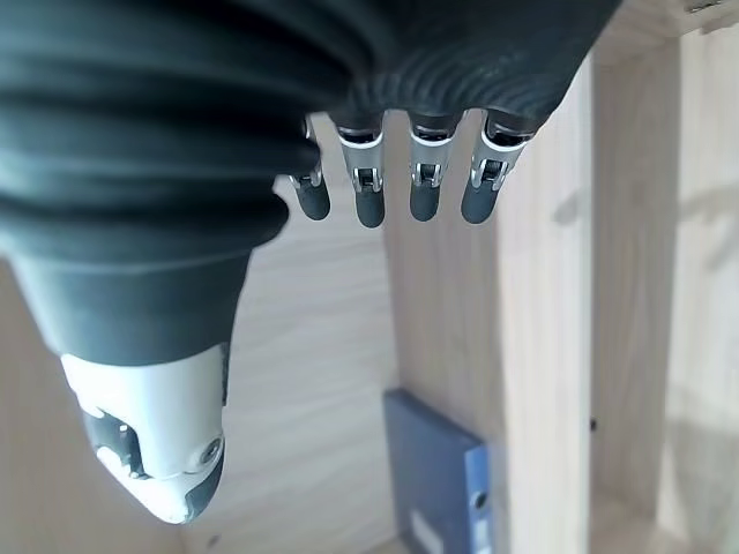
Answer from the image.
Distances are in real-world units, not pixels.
| direct distance the spot at pixel (424, 140)–the spot at pixel (721, 173) | 595 mm |
| direct distance the spot at pixel (132, 466)–the spot at pixel (681, 165) | 726 mm |
| direct distance the spot at pixel (366, 440)–the spot at pixel (335, 412) | 79 mm |
| far object the spot at pixel (366, 440) vs the spot at pixel (546, 248) | The spot at pixel (366, 440) |
| depth reading for the spot at pixel (132, 466) | 67 mm |
| the spot at pixel (681, 165) distance from lens | 527 mm |
